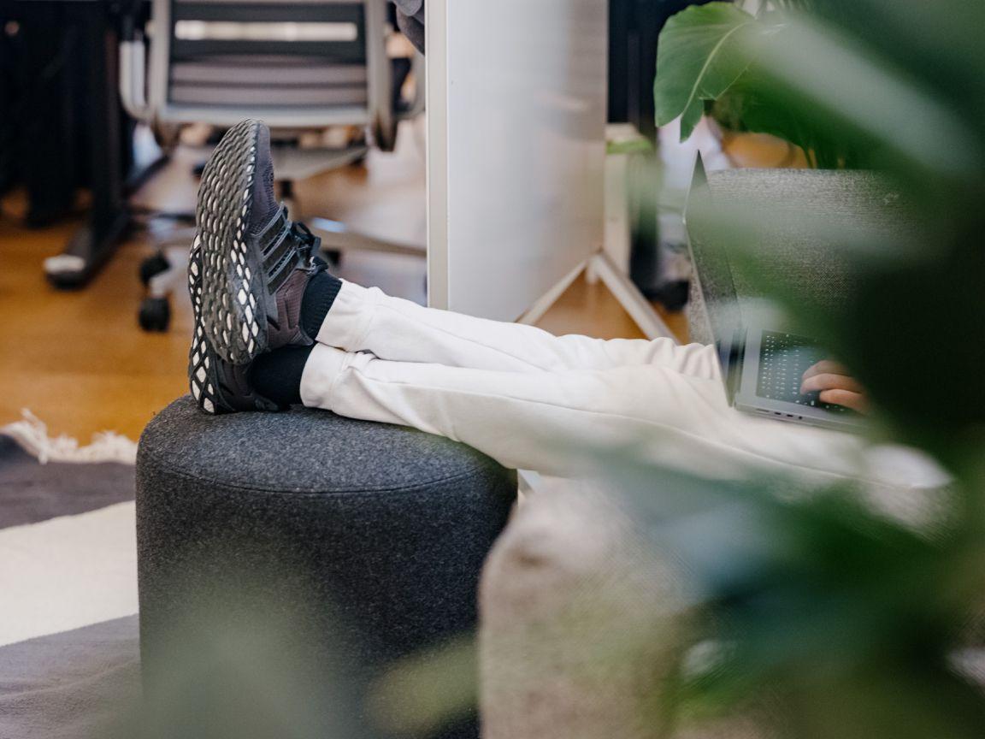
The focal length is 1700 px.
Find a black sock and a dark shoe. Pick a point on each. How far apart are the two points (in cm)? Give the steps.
Black sock: at (318, 300), depth ≈ 238.6 cm
Dark shoe: at (250, 252), depth ≈ 228.6 cm
Difference across the image ≈ 10.2 cm
Depth difference = 238.6 - 228.6 = 10.0 cm
Total distance = sqrt(difference across the image^2 + depth difference^2) = sqrt(10.2^2 + 10.0^2) = 14.3 cm
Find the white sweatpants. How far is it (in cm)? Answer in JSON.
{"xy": [552, 395], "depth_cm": 220.0}
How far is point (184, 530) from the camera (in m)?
2.122
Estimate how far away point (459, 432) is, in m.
2.226
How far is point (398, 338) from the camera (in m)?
2.378
